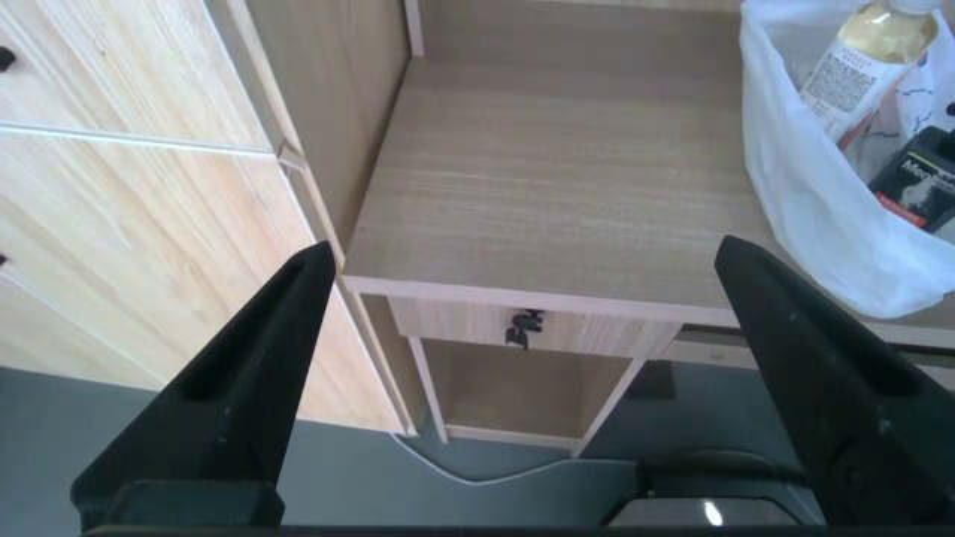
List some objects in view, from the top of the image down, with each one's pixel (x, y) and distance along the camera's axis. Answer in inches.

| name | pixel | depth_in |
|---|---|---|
| clear plastic bottle | [881, 42] | 15.8 |
| wooden cabinet | [160, 161] | 14.9 |
| black bottle | [916, 185] | 15.7 |
| wooden cabinet | [555, 188] | 19.1 |
| white plastic bag | [813, 197] | 15.2 |

